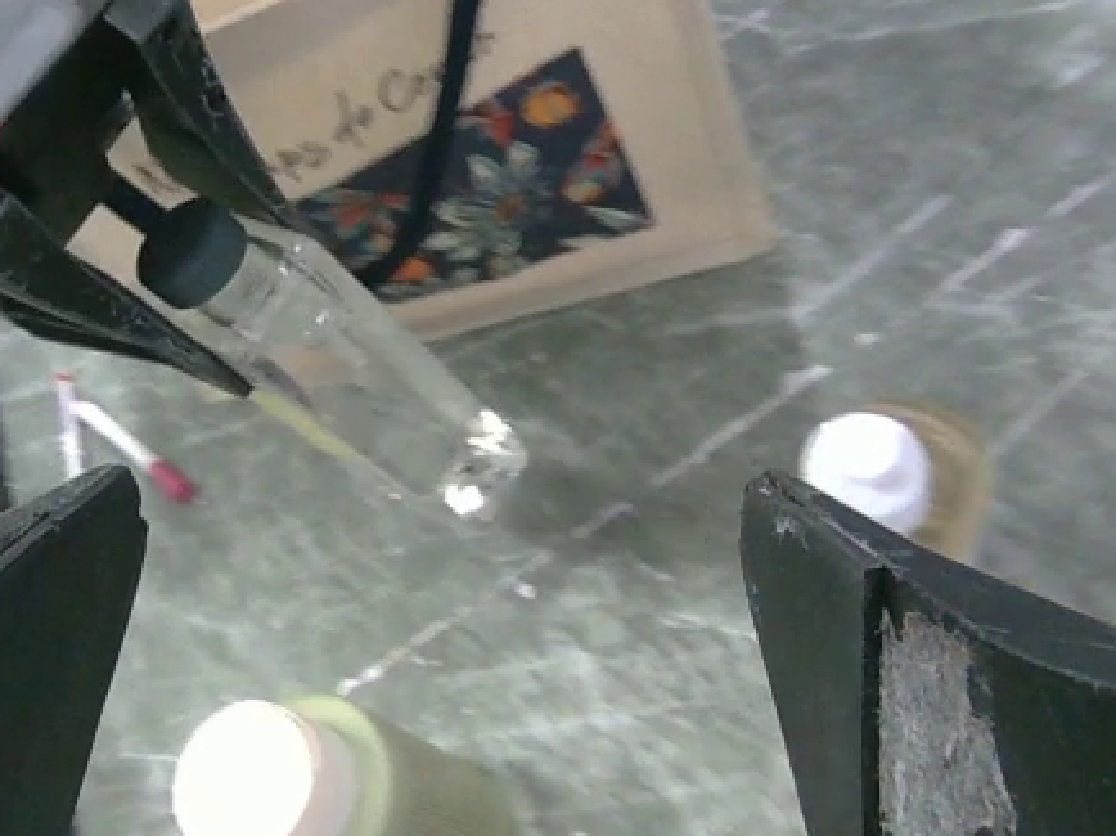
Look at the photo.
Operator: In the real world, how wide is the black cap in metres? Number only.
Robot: 0.034
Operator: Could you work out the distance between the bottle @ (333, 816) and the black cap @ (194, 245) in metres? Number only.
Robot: 0.181
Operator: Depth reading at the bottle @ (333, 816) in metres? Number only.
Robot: 0.310
